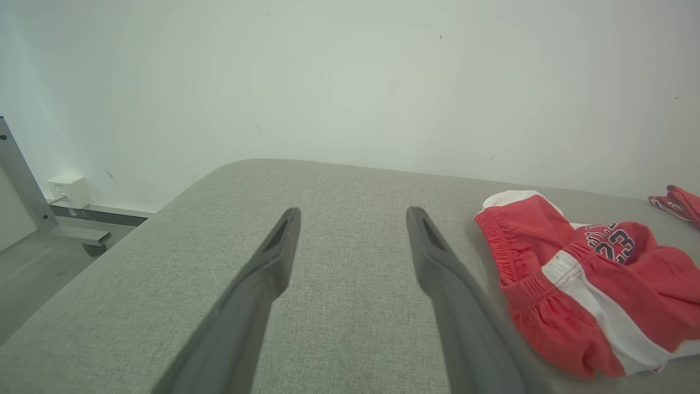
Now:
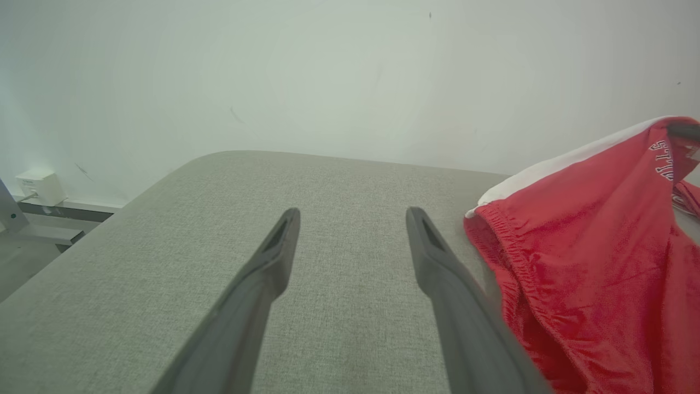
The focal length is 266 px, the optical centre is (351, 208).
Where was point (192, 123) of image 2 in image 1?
[217, 133]
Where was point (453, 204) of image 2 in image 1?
[464, 208]
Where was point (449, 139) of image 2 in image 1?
[458, 150]
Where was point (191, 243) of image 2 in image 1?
[233, 238]
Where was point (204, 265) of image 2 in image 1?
[247, 256]
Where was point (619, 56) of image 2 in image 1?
[619, 72]
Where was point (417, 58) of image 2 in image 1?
[428, 75]
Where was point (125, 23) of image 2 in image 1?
[160, 41]
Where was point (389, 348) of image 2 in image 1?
[412, 326]
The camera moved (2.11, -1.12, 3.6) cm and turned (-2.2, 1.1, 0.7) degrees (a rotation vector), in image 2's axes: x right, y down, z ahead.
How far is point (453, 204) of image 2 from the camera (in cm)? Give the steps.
Same point in image 1: (464, 208)
Lens distortion: small
Without the rotation = (464, 208) rotated by (2.2, -1.1, -0.7) degrees = (458, 196)
Disparity in y = 196 - 204 = -8 px, too small to triangulate
Estimated depth ~ 34.5 cm
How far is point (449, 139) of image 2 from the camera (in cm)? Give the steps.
Same point in image 1: (458, 150)
Lens distortion: small
Without the rotation = (458, 150) rotated by (2.2, -1.1, -0.7) degrees = (452, 138)
Disparity in x = 452 - 449 = 3 px, too small to triangulate
Estimated depth ~ 61.2 cm
